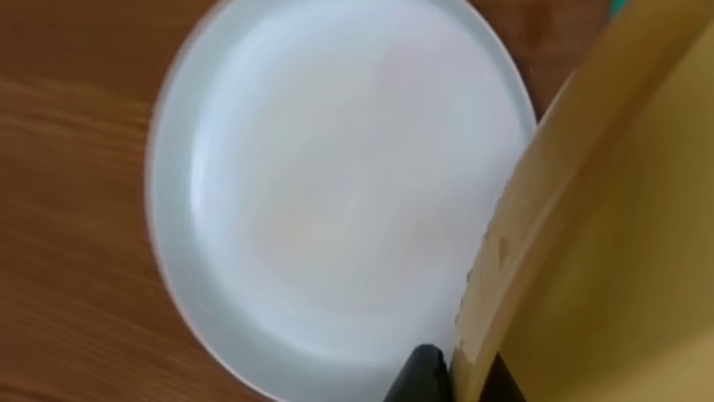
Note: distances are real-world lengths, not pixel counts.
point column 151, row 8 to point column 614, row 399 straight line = 12.0 inches
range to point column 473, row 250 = 9.9 inches
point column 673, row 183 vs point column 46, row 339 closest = point column 673, row 183
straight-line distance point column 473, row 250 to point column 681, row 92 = 6.8 inches
